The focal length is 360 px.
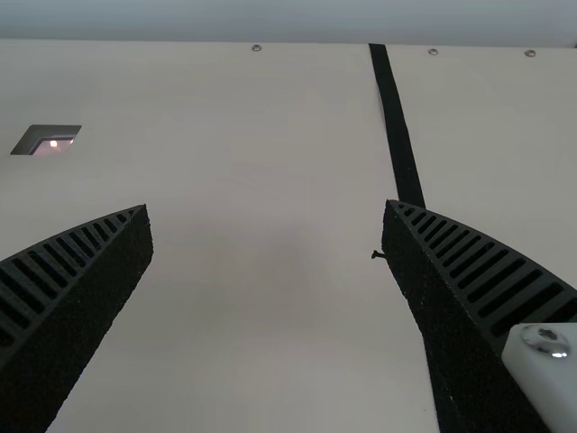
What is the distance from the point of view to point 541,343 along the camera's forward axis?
0.189 feet

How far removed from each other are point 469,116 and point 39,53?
1.986 ft

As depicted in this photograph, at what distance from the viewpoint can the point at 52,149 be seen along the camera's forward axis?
394 mm

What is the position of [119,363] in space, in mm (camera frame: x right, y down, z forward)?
(-124, 108, 256)

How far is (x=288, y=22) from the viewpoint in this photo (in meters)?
0.551

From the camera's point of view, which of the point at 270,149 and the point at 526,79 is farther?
the point at 526,79

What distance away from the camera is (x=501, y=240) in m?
0.317

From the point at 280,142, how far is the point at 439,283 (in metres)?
0.332

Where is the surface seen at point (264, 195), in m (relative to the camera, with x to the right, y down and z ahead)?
(-0.024, -0.020, 0.351)

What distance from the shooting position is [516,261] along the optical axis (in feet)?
0.260

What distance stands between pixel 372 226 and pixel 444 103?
218 mm

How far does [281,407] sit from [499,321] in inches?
8.21

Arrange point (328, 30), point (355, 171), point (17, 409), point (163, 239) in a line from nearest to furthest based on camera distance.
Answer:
1. point (17, 409)
2. point (163, 239)
3. point (355, 171)
4. point (328, 30)

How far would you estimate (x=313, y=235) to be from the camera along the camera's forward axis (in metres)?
0.323

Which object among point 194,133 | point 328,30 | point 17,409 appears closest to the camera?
point 17,409

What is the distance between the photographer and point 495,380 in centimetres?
6.3

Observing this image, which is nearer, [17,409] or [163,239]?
[17,409]

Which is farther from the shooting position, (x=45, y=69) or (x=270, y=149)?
(x=45, y=69)

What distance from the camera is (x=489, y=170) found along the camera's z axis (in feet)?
1.212

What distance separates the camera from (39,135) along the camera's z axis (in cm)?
40.8

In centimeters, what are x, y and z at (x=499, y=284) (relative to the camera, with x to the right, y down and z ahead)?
(4.6, 1.5, 7.6)

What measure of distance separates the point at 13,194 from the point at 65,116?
0.125 m

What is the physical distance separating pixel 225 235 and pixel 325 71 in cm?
28.8
